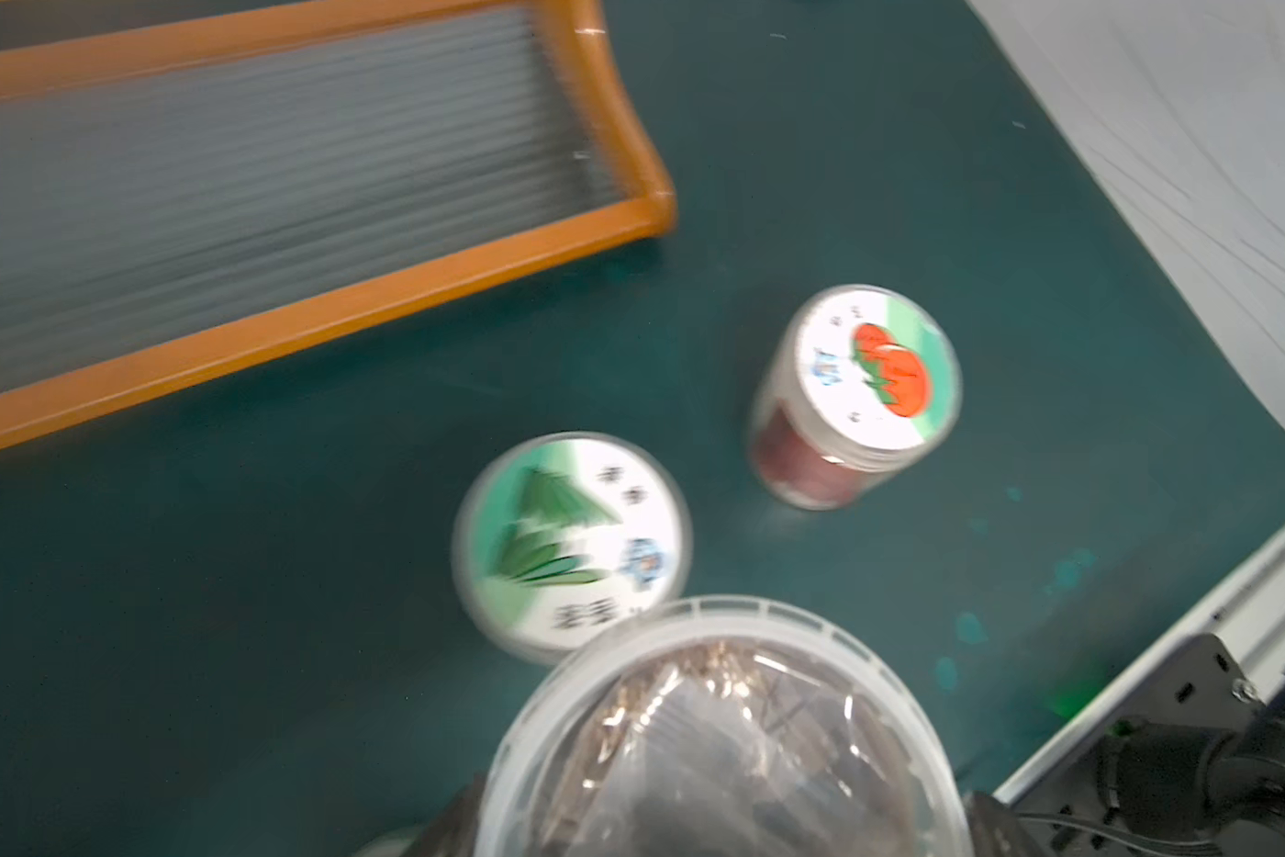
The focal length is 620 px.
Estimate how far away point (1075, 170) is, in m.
0.477
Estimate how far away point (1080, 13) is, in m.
0.472
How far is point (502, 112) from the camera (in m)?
0.370
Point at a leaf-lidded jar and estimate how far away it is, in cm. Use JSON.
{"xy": [572, 542], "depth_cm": 23.0}
